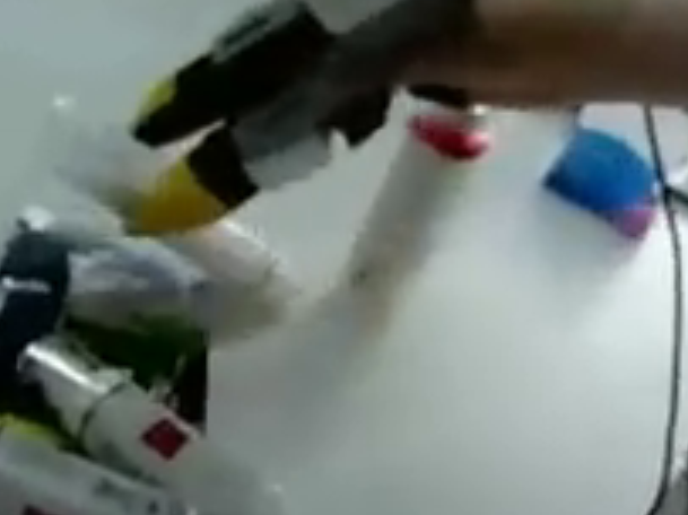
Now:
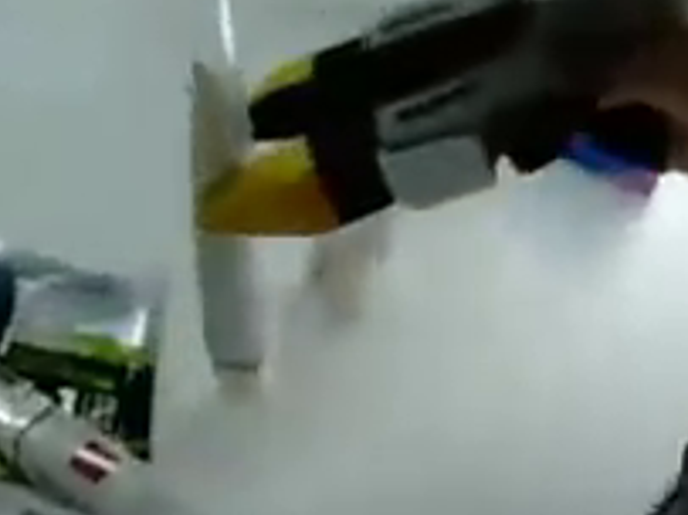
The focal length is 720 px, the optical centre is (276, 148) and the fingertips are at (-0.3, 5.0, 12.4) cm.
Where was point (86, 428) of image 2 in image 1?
[154, 404]
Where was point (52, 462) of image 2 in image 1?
[123, 435]
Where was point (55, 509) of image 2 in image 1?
[125, 481]
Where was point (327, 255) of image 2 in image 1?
[370, 262]
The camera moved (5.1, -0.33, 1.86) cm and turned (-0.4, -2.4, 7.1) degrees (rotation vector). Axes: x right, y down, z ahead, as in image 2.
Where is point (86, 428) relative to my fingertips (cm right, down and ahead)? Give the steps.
Match in image 1: (154, 404)
Lens distortion: too large to triangulate
Depth by eye ≈ 26.2 cm
Right of the camera ≈ -7.5 cm
Down from the camera ≈ 11.1 cm
Offset = (right, down, depth) - fingertips = (-7.5, 11.1, 26.2) - (-0.3, 5.0, 12.4) = (-7.2, 6.1, 13.8) cm
Between the fingers? no
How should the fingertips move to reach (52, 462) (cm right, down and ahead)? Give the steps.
Match in image 1: (123, 435)
Lens distortion: too large to triangulate
Depth by eye ≈ 24.4 cm
Right of the camera ≈ -8.5 cm
Down from the camera ≈ 11.9 cm
Offset = (right, down, depth) - fingertips = (-8.5, 11.9, 24.4) - (-0.3, 5.0, 12.4) = (-8.2, 6.9, 12.0) cm
Between the fingers? no
